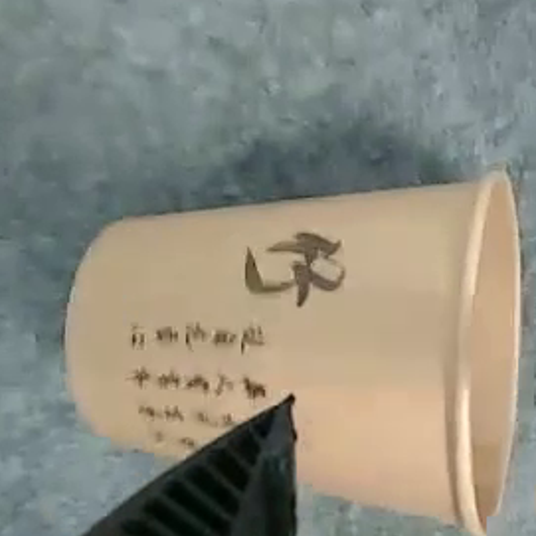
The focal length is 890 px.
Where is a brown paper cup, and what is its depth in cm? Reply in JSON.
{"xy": [368, 305], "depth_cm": 15.9}
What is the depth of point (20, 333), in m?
0.244
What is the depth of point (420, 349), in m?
0.153
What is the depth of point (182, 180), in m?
0.230
